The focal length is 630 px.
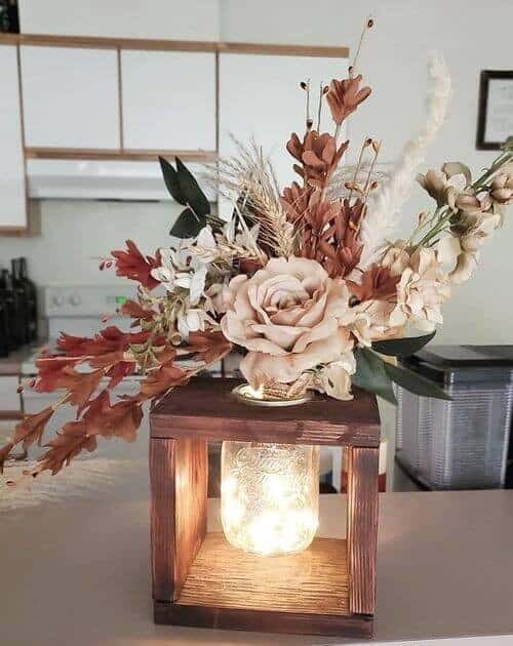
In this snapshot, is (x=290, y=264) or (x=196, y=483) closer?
(x=290, y=264)

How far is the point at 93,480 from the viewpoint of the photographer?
1033 millimetres

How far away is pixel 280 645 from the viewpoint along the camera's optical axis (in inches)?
24.7

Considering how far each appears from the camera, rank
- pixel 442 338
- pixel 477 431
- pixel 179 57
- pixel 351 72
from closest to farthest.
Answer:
1. pixel 351 72
2. pixel 477 431
3. pixel 179 57
4. pixel 442 338

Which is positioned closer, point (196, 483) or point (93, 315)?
point (196, 483)

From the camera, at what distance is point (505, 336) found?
10.5 ft

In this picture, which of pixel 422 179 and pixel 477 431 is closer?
pixel 422 179

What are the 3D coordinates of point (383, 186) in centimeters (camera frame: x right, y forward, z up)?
(12, 60, 13)

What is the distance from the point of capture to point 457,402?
38.7 inches

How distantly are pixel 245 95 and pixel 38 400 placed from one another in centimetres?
154

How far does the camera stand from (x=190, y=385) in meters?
0.72

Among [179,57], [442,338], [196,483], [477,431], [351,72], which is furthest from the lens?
[442,338]

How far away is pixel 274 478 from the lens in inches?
26.9

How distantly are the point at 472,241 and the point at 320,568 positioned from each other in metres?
0.41

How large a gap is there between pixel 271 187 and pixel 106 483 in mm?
629

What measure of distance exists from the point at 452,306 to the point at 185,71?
66.7 inches

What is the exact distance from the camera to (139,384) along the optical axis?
657 mm

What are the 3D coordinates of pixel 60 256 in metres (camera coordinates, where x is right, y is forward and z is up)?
(-0.95, 3.04, 0.32)

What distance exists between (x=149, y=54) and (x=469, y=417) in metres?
2.17

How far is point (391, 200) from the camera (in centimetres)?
60

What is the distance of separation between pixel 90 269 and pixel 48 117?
0.75 metres

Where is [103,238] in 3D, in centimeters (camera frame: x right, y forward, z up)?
(-75, 305, 41)

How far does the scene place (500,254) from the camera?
3.13 meters
